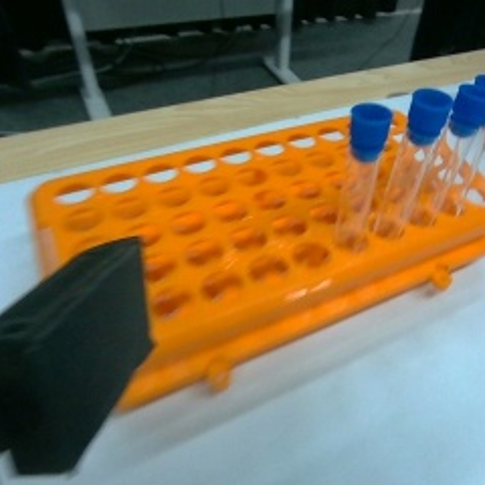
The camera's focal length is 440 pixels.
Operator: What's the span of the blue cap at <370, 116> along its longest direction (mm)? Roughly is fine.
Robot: 22 mm.
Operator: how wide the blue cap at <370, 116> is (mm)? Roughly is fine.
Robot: 15 mm.
